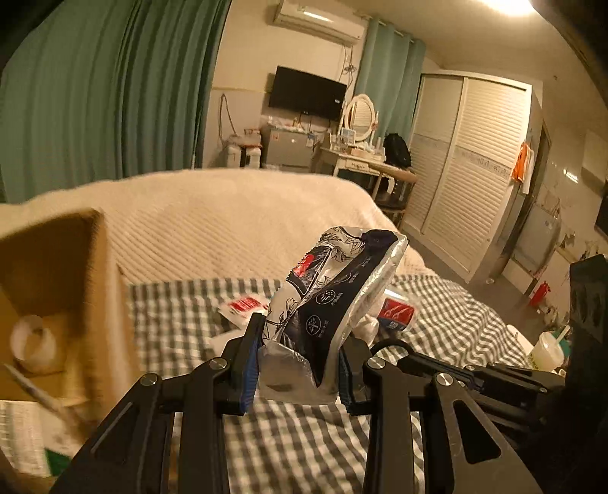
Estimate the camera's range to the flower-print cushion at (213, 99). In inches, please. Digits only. flower-print cushion not visible
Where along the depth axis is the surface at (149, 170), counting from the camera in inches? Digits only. 71.1
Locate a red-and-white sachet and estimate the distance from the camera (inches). (243, 306), 11.5 inches
